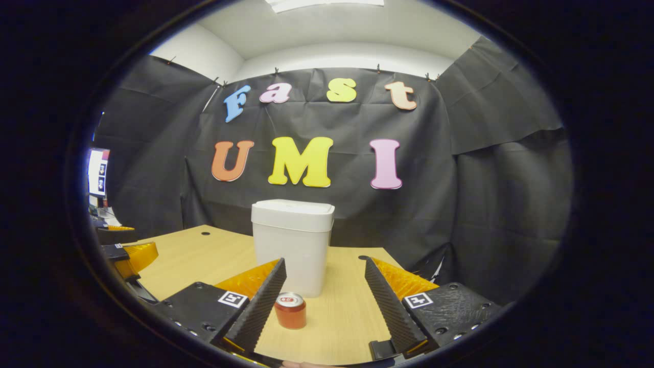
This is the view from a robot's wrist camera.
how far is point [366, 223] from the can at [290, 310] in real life about 25.8 inches
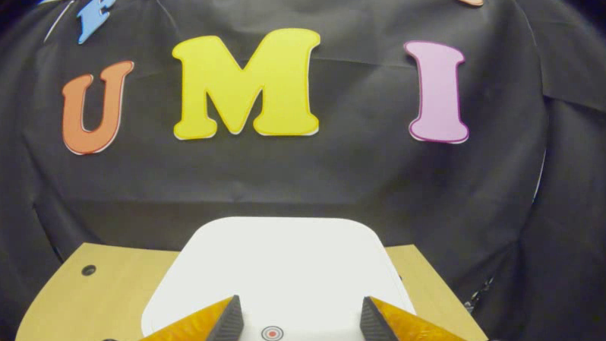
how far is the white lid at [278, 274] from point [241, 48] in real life about 21.1 inches
